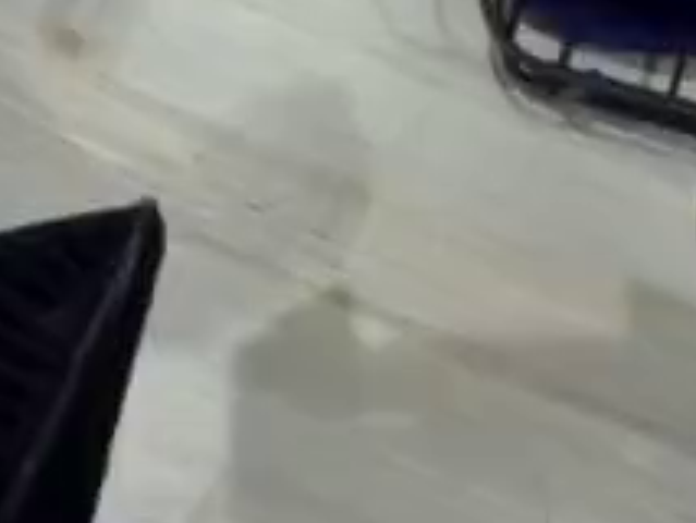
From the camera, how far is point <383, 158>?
45.0 cm
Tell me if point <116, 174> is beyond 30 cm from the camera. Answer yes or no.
yes
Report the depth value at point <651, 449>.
44.4 cm
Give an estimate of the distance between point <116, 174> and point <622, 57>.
19.7 cm
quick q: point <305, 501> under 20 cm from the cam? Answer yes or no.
no
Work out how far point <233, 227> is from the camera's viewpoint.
44.8 cm
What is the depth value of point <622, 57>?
45.2 cm
